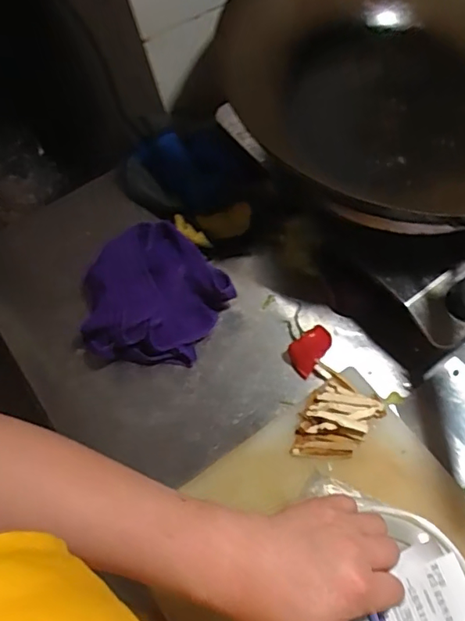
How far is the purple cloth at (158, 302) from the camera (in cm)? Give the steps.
Opposite edges: (82, 294), (236, 294)
Physical span ≈ 16.6 cm
Span in pixels = 236 − 82 = 154 px
Focal length ≈ 530 px
Depth = focal length × physical span / span in pixels = 530 × 16.6 / 154 = 57.1 cm
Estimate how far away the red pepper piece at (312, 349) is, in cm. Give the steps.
Opposite edges: (324, 327), (293, 370)
Physical span ≈ 5.6 cm
Span in pixels = √((324 − 293)² + (370 − 327)²) = 53 px
Depth = focal length × physical span / span in pixels = 530 × 5.6 / 53 = 56.0 cm
